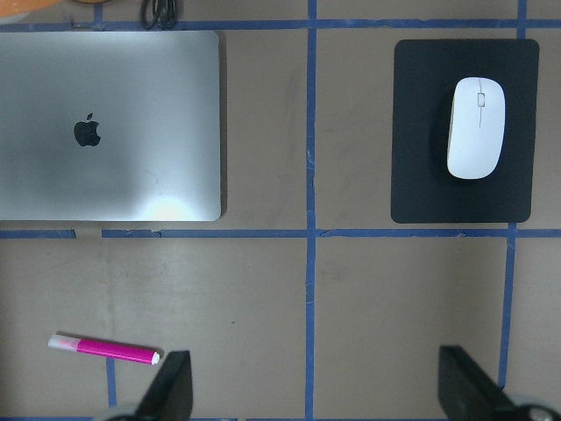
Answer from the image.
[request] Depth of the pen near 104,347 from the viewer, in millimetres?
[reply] The depth is 490 mm.
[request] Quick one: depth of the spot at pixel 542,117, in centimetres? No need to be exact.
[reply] I'd estimate 46 cm.
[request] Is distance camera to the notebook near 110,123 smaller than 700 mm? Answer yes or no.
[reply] yes
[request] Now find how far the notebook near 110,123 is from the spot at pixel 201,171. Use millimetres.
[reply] Looks like 115 mm.
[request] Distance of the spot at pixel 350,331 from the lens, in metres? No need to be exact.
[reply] 0.49 m.
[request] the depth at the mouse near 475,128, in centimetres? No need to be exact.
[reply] 44 cm or so.
